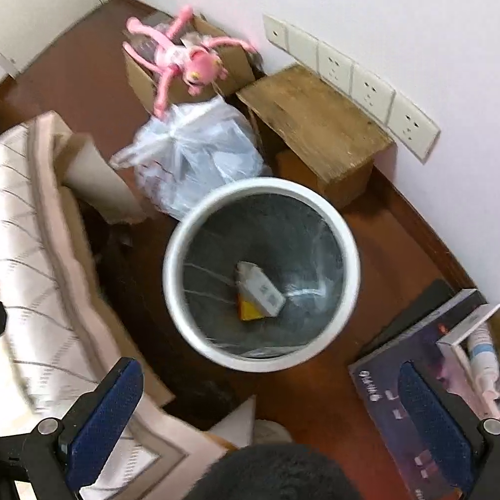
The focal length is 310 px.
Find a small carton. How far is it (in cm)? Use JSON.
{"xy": [260, 288], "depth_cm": 58.0}
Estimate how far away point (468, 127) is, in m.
0.302
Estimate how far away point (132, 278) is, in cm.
64.7
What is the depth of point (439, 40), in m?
0.237
